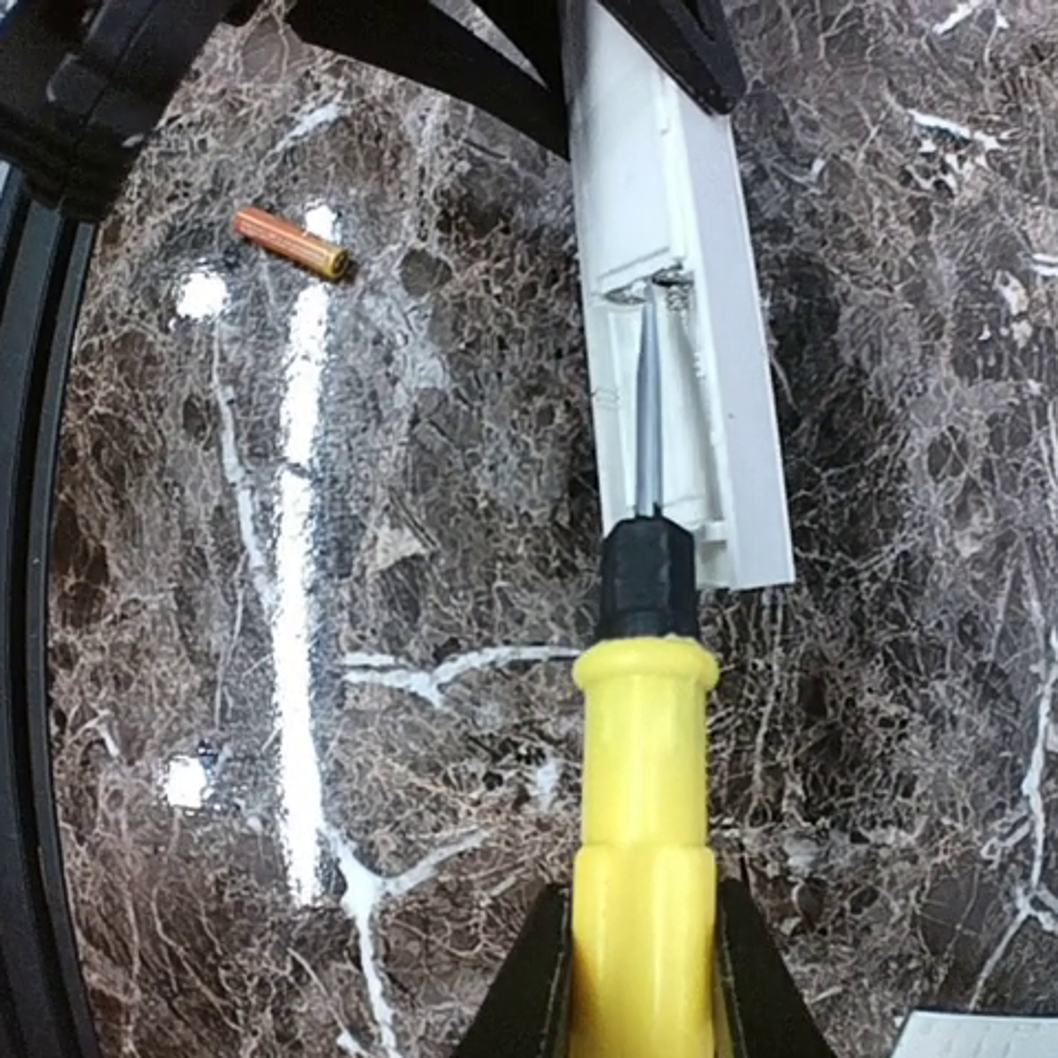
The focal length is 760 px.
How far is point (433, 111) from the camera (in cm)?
22.5
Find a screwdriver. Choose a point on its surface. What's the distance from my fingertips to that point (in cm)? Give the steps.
Where the fingertips would meet: at (642, 914), depth ≈ 9.4 cm
Screwdriver: at (644, 869), depth ≈ 7.8 cm
Ahead = object depth − fingertip depth = 7.8 − 9.4 = -1.6 cm
Right of the fingertips ≈ 0.0 cm
Down from the fingertips ≈ -1.4 cm
Distance = √(ahead² + right² + down²) = √((-1.6)² + 0.0² + (-1.4)²) = 2.1 cm
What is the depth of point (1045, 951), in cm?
21.5
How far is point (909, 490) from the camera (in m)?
0.226
